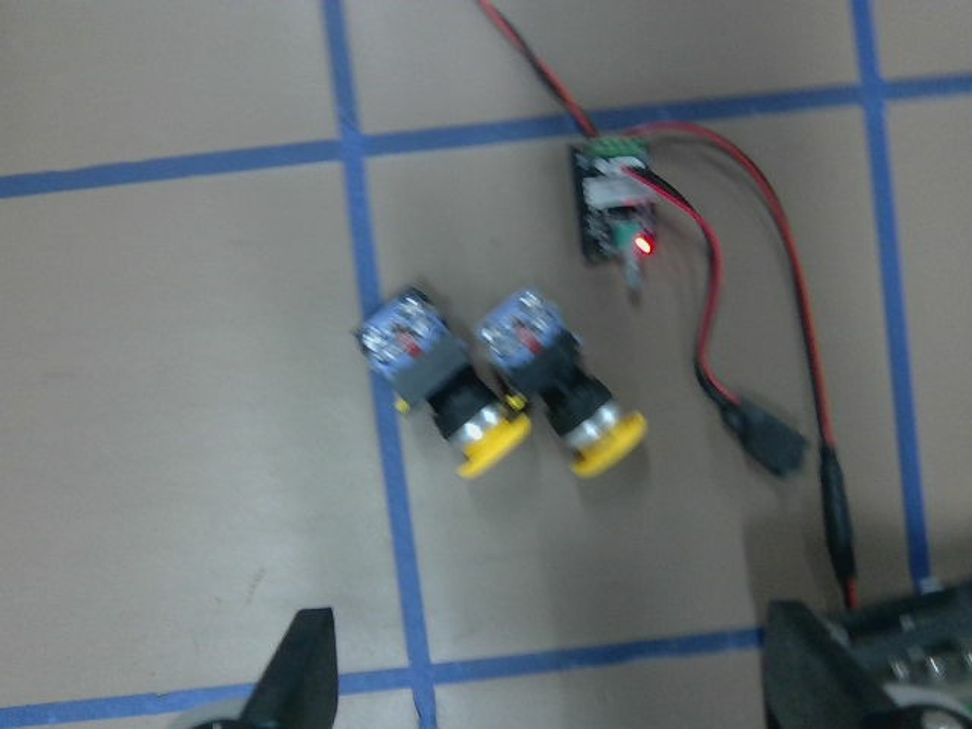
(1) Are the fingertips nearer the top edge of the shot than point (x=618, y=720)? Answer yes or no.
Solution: yes
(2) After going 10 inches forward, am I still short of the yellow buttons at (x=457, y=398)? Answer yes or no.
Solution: no
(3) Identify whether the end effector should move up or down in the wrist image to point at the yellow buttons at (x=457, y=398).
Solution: up
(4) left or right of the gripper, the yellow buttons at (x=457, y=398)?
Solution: left
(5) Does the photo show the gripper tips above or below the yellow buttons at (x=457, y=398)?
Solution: below
